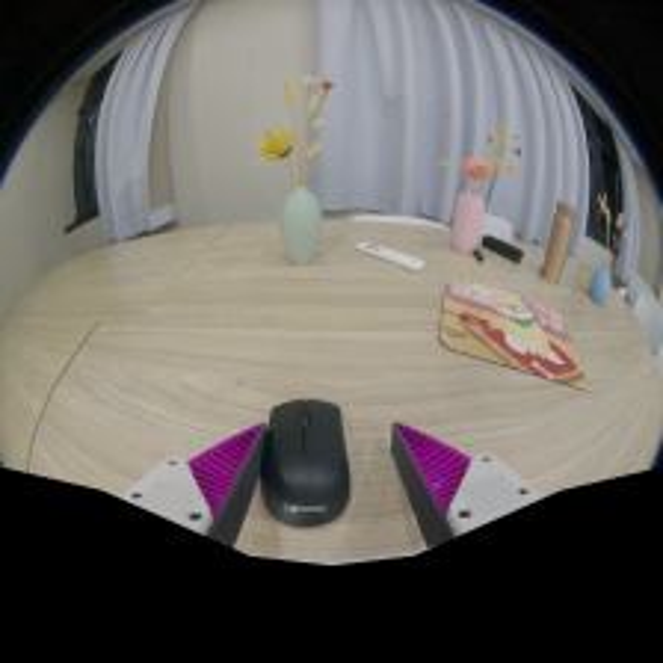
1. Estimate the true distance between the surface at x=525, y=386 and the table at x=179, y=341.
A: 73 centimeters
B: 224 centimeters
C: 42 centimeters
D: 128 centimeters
C
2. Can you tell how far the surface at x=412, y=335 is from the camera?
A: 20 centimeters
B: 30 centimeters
B
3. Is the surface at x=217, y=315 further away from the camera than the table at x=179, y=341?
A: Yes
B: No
A
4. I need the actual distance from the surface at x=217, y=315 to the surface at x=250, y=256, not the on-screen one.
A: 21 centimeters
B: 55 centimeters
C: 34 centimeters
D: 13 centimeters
A
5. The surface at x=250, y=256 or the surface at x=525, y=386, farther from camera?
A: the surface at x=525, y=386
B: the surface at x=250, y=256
B
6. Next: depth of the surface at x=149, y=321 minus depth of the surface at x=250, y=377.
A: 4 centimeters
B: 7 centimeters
B
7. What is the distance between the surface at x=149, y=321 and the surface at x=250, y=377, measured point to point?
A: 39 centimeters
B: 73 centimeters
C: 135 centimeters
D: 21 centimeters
D
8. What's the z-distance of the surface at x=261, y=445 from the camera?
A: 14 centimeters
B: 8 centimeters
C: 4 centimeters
A
